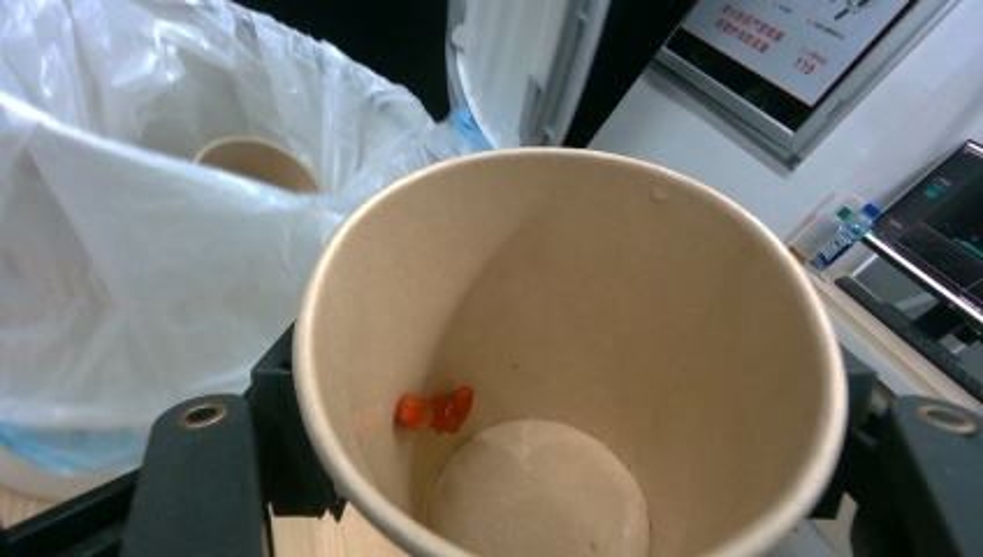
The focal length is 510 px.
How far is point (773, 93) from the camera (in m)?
1.322
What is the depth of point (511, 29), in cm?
25.4
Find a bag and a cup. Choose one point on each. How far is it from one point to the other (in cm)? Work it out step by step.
Bag: pixel (128, 244), depth ≈ 16.6 cm
Cup: pixel (569, 349), depth ≈ 13.4 cm
Difference in the image plane ≈ 14.4 cm
Depth difference = 16.6 - 13.4 = 3.2 cm
Distance = √(difference in the image plane² + depth difference²) = √(14.4² + 3.2²) = 14.8 cm
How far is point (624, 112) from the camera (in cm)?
164.1
